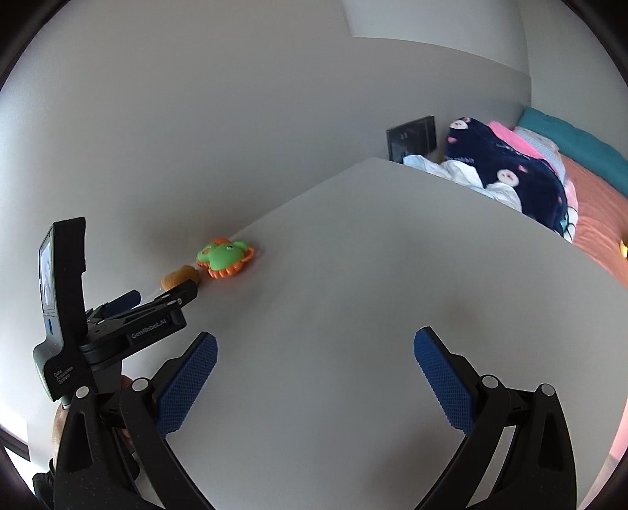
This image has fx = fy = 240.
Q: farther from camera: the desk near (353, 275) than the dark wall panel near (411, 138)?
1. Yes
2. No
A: 2
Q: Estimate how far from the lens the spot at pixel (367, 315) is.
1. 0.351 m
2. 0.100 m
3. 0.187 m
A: 3
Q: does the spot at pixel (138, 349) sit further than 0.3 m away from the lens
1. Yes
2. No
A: 2
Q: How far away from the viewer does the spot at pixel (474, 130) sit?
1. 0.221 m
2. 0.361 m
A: 2
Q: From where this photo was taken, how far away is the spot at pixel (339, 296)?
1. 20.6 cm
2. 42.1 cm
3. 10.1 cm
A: 1
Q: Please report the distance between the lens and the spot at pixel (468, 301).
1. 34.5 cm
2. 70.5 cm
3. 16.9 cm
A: 3
